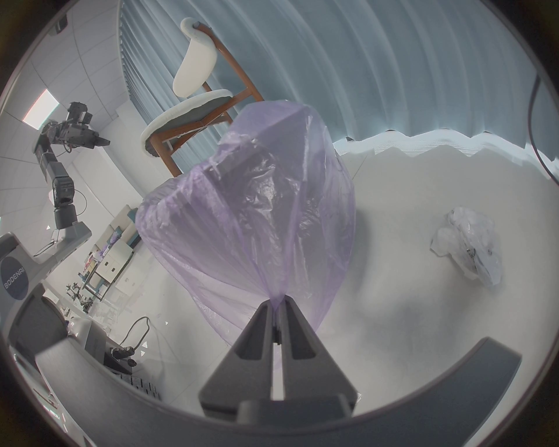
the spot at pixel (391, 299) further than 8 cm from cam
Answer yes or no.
Yes.

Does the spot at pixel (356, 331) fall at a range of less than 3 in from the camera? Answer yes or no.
No.

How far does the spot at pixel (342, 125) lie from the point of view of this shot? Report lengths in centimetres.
57.0

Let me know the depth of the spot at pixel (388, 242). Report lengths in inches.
9.0

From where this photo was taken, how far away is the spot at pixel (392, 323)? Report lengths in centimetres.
14.4

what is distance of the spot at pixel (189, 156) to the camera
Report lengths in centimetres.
188.6

